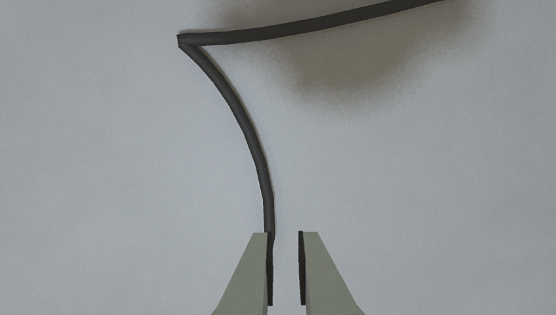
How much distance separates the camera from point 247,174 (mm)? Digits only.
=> 230
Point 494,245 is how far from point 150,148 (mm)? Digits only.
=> 207
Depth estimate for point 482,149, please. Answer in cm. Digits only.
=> 22.8
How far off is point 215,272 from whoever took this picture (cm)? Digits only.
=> 25.1
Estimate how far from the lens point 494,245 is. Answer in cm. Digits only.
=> 24.8
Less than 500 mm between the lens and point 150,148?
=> yes
